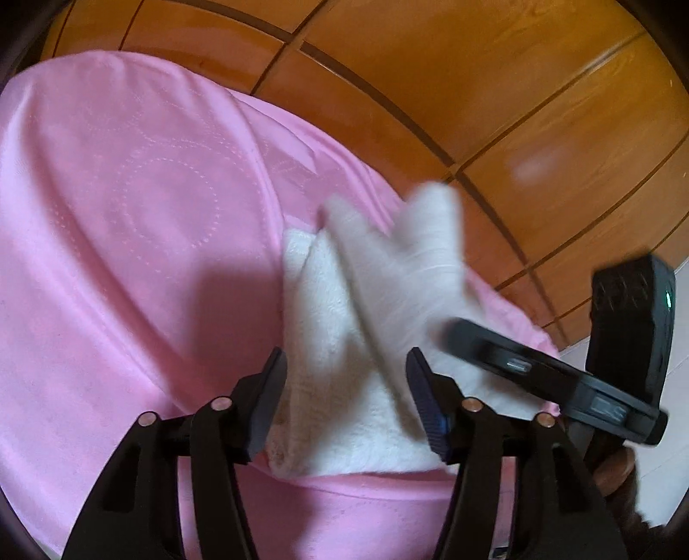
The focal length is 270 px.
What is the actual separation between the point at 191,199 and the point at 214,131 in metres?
0.117

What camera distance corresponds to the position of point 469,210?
513mm

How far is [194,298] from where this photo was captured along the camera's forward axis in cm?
16.2

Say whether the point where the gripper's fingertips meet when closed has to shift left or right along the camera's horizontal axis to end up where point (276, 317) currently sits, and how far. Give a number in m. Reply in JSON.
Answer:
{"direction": "left", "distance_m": 0.051}

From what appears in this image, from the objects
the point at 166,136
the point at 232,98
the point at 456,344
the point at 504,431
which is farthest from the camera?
the point at 232,98

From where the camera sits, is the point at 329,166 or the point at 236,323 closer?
the point at 236,323

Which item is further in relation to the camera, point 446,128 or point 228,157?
point 446,128

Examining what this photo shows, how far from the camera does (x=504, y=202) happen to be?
482 mm

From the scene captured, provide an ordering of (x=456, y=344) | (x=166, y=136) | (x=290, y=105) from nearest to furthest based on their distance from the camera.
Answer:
(x=456, y=344) → (x=166, y=136) → (x=290, y=105)

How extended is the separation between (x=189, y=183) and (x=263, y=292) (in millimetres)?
123

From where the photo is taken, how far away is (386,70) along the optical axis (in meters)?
0.314

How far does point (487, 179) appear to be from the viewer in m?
0.448

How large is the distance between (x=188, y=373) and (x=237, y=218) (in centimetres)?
13.8

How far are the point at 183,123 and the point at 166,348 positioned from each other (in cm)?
24.5

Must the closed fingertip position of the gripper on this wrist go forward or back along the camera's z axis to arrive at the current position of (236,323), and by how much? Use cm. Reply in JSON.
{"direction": "forward", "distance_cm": 4.6}

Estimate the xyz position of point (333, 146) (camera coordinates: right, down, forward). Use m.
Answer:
(-0.016, -0.227, 0.378)

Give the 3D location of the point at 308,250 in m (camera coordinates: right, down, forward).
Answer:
(-0.029, -0.032, 0.219)

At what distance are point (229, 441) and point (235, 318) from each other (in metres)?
0.124

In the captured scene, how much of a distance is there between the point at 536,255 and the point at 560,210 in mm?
152

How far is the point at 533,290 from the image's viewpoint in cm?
69.1

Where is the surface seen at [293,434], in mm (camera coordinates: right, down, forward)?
(-27, 78, 126)

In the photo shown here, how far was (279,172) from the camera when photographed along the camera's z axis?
0.920ft

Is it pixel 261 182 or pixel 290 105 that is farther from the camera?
pixel 290 105

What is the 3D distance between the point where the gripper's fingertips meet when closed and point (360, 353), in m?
0.039

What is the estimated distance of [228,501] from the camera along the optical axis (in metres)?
0.042

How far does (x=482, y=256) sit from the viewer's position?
0.611 metres

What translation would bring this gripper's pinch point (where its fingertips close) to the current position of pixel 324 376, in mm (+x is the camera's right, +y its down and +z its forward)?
(-11, 18, 24)
